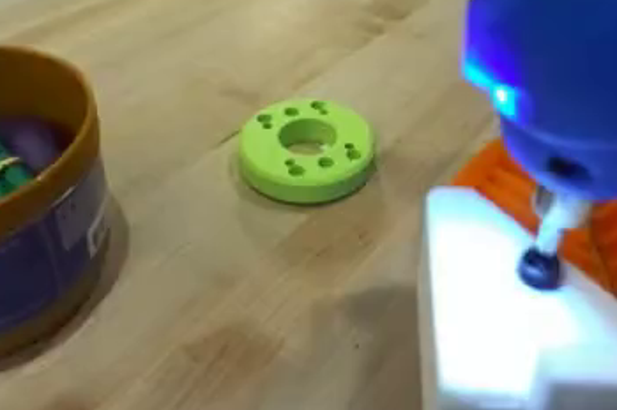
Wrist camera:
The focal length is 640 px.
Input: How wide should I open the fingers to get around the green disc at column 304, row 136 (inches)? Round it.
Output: 3 inches
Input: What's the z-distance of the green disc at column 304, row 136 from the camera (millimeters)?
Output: 433 millimeters
